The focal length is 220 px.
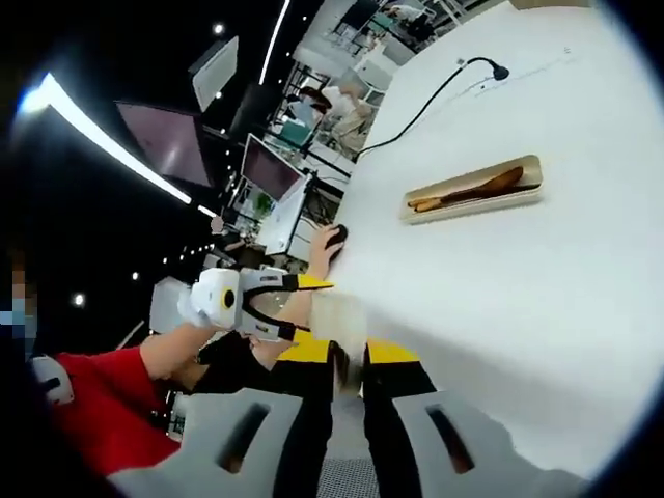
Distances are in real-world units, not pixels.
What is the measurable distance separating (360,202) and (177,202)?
4383 mm

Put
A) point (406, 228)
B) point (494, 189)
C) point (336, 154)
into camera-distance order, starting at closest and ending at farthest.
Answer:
point (494, 189), point (406, 228), point (336, 154)

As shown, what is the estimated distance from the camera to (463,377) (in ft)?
0.57

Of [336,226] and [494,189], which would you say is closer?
[494,189]

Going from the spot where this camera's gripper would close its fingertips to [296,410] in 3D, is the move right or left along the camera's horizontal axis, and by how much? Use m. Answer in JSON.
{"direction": "left", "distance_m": 0.026}

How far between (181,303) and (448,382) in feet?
1.08

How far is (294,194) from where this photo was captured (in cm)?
80.0

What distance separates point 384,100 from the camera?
0.77 meters

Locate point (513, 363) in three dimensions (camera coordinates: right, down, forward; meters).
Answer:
(0.158, 0.114, 0.134)

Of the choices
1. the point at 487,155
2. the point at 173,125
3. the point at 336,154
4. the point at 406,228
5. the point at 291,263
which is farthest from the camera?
the point at 291,263

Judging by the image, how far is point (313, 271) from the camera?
21.71 inches

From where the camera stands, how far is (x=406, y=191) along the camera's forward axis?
16.04 inches

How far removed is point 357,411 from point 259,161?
0.78 m

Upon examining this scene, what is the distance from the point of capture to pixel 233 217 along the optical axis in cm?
388.3

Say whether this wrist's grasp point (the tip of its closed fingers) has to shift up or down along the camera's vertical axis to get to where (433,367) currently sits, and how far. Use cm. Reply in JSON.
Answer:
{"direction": "down", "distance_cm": 9.2}

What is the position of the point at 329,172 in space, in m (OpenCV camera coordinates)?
(-0.140, -0.665, 2.046)

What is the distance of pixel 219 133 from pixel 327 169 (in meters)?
1.42

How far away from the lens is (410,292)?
0.30m

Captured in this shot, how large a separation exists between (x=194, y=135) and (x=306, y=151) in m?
1.47

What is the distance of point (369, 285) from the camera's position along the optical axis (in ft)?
1.27

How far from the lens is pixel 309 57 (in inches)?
166.53

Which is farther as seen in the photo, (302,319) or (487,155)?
(302,319)

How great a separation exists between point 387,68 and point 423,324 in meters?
3.79

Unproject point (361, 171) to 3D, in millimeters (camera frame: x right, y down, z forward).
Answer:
(54, -215, 650)

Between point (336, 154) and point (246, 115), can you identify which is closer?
point (246, 115)

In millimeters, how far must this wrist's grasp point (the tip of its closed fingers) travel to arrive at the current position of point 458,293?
161

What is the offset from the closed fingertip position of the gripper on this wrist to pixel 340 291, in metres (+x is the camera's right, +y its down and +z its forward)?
(-0.018, 0.053, 0.344)
